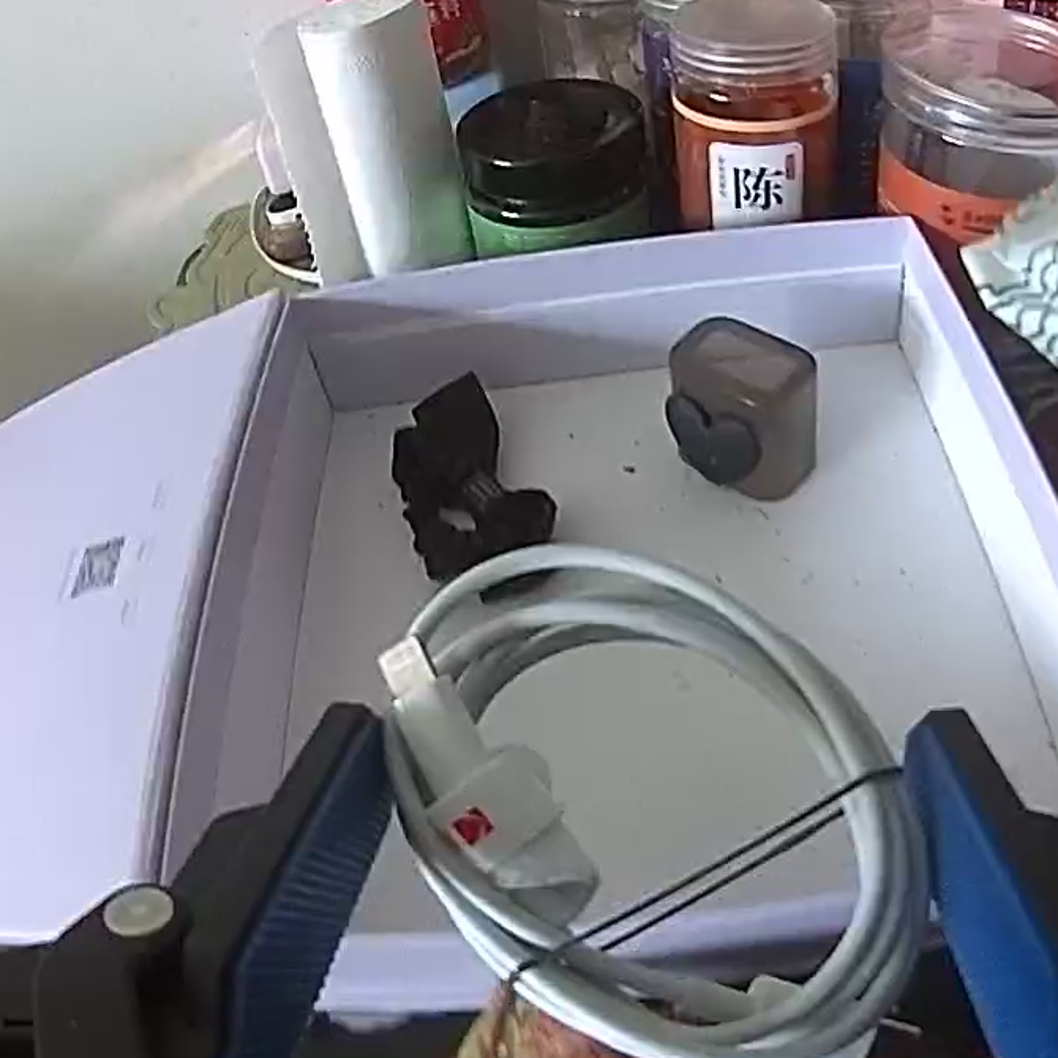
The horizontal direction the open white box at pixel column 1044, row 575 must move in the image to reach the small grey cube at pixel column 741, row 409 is left.
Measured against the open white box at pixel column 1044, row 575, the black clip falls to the left in the image.
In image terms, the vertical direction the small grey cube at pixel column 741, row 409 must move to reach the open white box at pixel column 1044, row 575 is down.
